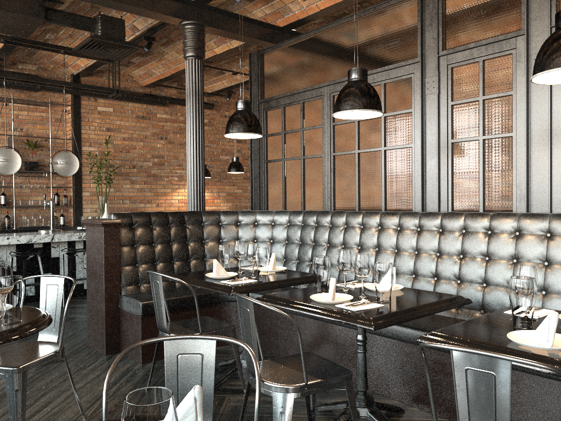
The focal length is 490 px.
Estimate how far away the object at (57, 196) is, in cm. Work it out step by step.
Endpoints: (56, 188), (56, 205)
Physical size ≈ 29.3 cm
Apparent size = 205 - 188 = 17 px
Distance from the camera = focal length * physical size / apparent size = 490 * 29.3 / 17 = 844.5 cm
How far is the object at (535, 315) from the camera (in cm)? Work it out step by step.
Endpoints: (504, 312), (553, 311)
Physical size ≈ 23.3 cm
Apparent size = sqrt((553 - 504)^2 + (312 - 311)^2) = 49 px
Distance from the camera = focal length * physical size / apparent size = 490 * 23.3 / 49 = 233.0 cm
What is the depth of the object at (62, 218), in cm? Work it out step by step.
Endpoints: (62, 210), (62, 227)
Physical size ≈ 29.5 cm
Apparent size = 227 - 210 = 17 px
Distance from the camera = focal length * physical size / apparent size = 490 * 29.5 / 17 = 850.3 cm
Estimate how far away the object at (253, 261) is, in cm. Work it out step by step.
Endpoints: (251, 241), (254, 278)
Physical size ≈ 25.9 cm
Apparent size = sqrt((254 - 251)^2 + (278 - 241)^2) = 37 px
Distance from the camera = focal length * physical size / apparent size = 490 * 25.9 / 37 = 343.0 cm
